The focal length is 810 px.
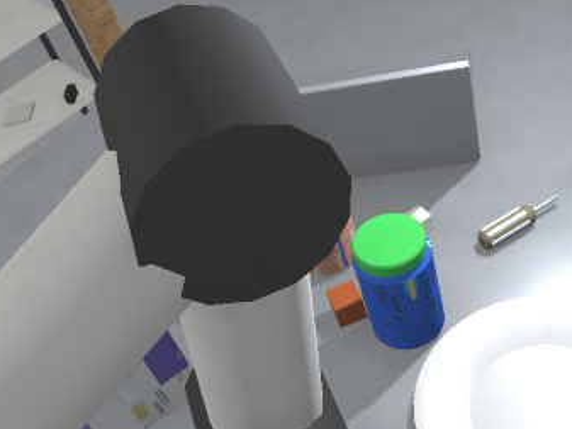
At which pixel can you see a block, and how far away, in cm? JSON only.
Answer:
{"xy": [347, 304], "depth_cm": 80.9}

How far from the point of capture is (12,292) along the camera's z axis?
38.5cm

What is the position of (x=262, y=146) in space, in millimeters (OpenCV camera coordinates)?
(-10, -29, 362)

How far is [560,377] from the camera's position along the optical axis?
0.717 meters

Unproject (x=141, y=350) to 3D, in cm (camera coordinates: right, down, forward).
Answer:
(-7.2, 6.8, 40.4)

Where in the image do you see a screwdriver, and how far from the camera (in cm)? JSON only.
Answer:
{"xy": [510, 224], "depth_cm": 83.8}

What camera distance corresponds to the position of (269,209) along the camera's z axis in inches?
15.17

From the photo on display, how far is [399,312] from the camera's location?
740 millimetres

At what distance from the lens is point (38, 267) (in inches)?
15.19

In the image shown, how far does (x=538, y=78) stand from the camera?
40.18 inches

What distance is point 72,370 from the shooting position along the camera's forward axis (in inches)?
15.02

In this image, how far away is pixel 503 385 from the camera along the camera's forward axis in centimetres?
72.7

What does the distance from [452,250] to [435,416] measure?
0.211 m

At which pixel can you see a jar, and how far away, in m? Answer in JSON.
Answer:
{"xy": [398, 280], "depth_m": 0.712}

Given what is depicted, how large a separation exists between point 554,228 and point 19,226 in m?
0.677
